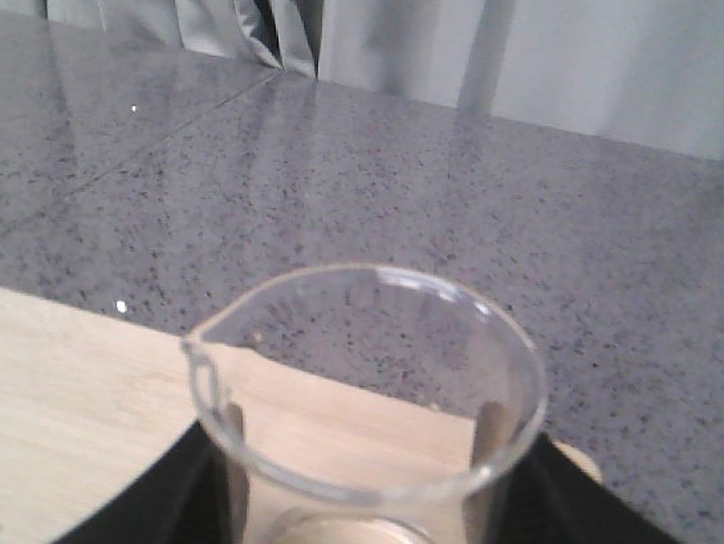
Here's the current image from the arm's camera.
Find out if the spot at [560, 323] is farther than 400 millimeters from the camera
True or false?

False.

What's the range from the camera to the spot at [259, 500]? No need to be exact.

~8 centimeters.

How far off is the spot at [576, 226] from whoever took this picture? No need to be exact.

~32 centimeters.

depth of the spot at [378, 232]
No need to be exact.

~29 centimeters.

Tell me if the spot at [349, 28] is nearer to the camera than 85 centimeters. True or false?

True.

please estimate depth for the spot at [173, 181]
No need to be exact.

~31 centimeters.

